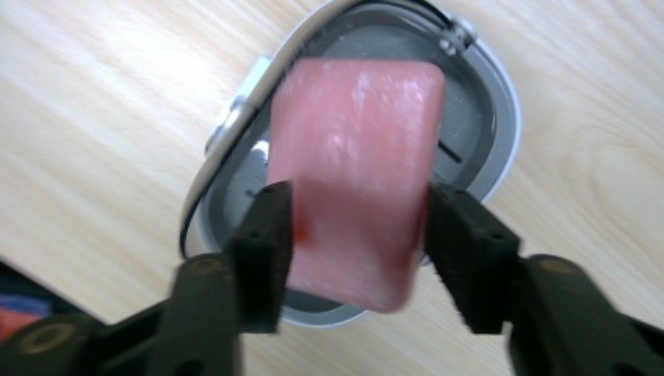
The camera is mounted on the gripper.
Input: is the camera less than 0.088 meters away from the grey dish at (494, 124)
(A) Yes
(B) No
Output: (B)
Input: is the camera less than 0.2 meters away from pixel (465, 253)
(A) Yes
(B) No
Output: (A)
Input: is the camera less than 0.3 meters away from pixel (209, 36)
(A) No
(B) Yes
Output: (B)
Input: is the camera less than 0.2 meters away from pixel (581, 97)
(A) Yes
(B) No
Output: (A)
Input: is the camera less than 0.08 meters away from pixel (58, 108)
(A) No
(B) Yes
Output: (A)
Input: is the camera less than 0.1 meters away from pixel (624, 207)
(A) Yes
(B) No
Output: (B)
